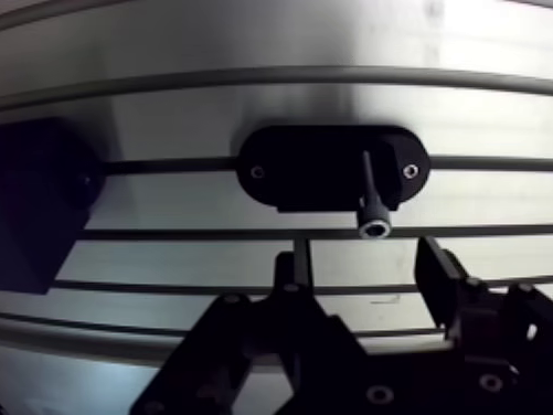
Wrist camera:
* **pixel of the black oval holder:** <299, 166>
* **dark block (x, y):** <6, 204>
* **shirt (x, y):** not found
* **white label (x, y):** not found
